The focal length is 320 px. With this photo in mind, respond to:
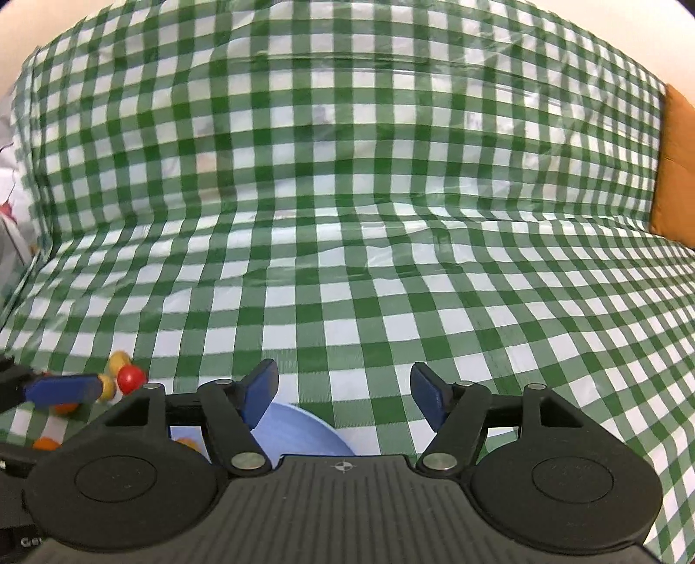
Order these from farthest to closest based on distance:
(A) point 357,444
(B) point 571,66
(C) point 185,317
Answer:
(B) point 571,66, (C) point 185,317, (A) point 357,444

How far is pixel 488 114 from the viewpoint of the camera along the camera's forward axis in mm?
443

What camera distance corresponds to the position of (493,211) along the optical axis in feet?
1.683

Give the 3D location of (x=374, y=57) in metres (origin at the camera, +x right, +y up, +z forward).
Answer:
(0.046, 0.350, 0.395)

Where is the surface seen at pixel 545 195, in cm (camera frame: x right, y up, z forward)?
(38.4, 18.1, 51.6)

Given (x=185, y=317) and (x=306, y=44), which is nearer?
(x=185, y=317)

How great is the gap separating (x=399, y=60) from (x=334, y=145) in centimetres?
17.4

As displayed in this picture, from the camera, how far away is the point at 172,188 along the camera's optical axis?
449 millimetres

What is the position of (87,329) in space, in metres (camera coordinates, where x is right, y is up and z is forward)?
(-0.310, -0.047, 0.301)

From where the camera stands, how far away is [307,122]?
43.6 cm

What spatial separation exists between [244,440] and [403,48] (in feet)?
1.738

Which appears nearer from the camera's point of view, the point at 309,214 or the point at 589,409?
the point at 589,409

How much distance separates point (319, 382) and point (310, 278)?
0.454 ft

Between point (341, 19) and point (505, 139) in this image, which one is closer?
point (341, 19)

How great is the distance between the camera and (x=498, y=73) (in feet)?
1.341

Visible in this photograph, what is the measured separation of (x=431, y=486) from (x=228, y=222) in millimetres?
471

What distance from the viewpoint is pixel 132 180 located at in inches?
16.79

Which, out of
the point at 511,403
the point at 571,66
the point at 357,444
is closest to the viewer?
the point at 511,403

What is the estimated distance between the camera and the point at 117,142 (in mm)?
386

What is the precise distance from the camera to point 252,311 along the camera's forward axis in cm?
33.7

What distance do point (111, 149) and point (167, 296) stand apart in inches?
11.41

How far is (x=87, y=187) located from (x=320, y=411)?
0.525 m

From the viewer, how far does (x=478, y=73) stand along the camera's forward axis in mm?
409
